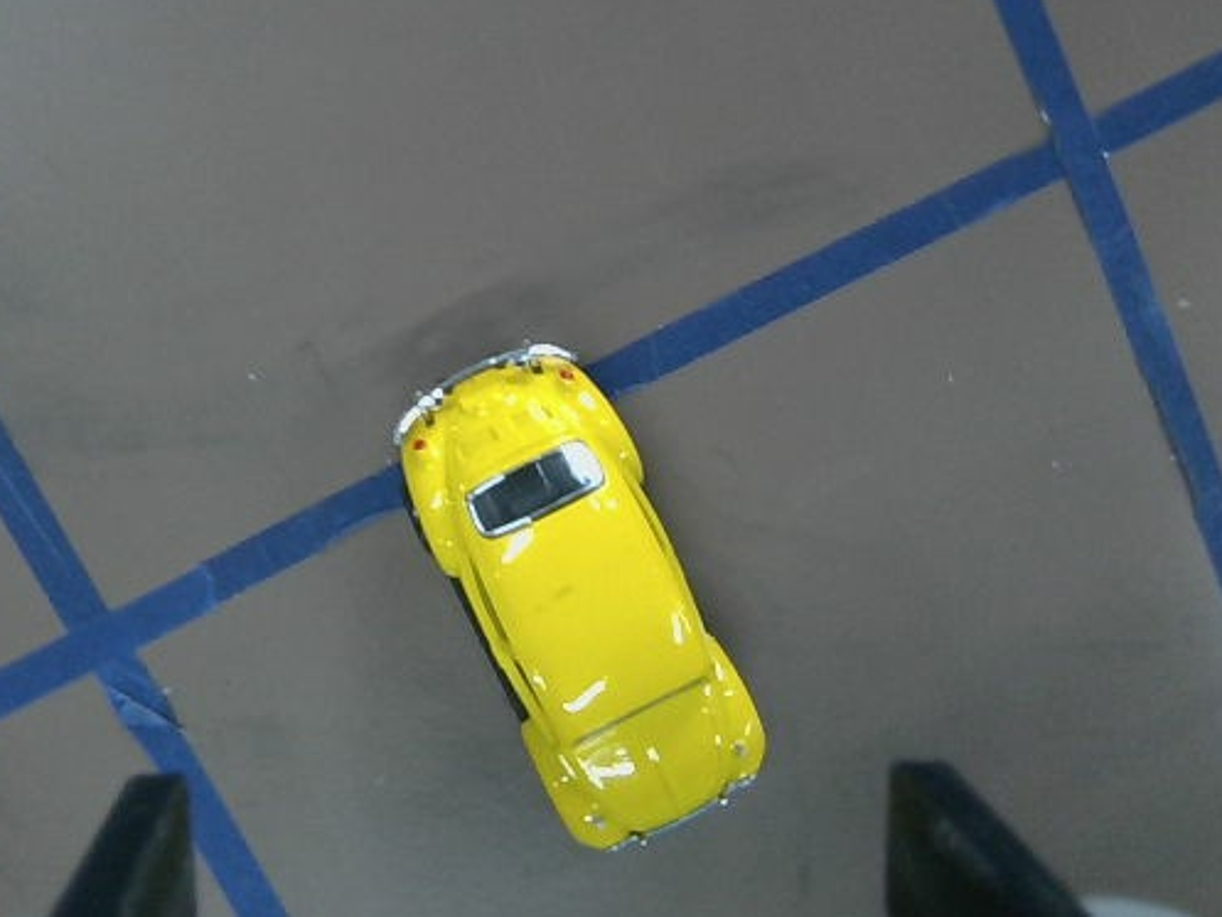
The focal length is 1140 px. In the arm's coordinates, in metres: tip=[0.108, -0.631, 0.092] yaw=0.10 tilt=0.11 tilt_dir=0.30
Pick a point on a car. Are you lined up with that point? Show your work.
Car: pixel (527, 502)
Where the gripper would land: (455, 606)
Offset right in the picture ≈ 0.011 m
Offset up in the picture ≈ 0.029 m
Picture right, in the arm's axes = (cos(yaw), sin(yaw)) = (cos(0.10), sin(0.10)) = (0.995, 0.100)
Picture up, in the arm's axes = (-sin(yaw), cos(yaw)) = (-0.100, 0.995)
Move = offset right · picture right + offset up · picture up = 0.011 · (0.995, 0.100) + 0.029 · (-0.100, 0.995) = (0.008, 0.030) m
New position = tip + move = (0.108, -0.631) + (0.008, 0.030) = (0.116, -0.601) m
Length of the move = √(0.008² + 0.030²) = 0.031 m
Lined up (within 0.02 m)? 0.031 ≥ 0.02, so no
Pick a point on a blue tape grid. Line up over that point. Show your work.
Blue tape grid: pixel (111, 633)
Where the gripper would land: (455, 606)
Offset right in the picture ≈ -0.075 m
Offset up in the picture ≈ -0.003 m
Picture right, in the arm's axes = (cos(yaw), sin(yaw)) = (cos(0.10), sin(0.10)) = (0.995, 0.100)
Picture up, in the arm's axes = (-sin(yaw), cos(yaw)) = (-0.100, 0.995)
Move = offset right · picture right + offset up · picture up = -0.075 · (0.995, 0.100) + (-0.003) · (-0.100, 0.995) = (-0.074, -0.010) m
New position = tip + move = (0.108, -0.631) + (-0.074, -0.010) = (0.034, -0.641) m
Length of the move = √((-0.074)² + (-0.010)²) = 0.075 m
Lined up to begin with (within 0.02 m)? 0.075 ≥ 0.02, so no
